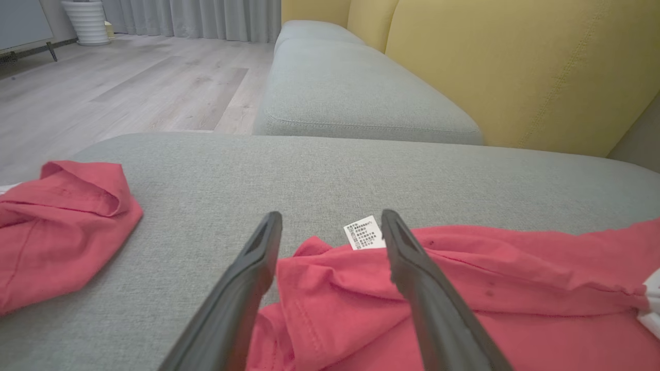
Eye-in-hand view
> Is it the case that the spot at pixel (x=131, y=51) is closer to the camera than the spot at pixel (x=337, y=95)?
Nope
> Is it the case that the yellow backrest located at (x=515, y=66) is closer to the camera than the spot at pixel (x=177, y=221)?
Nope
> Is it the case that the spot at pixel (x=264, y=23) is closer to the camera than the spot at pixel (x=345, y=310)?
Nope
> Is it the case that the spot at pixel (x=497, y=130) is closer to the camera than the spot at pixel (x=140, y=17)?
Yep
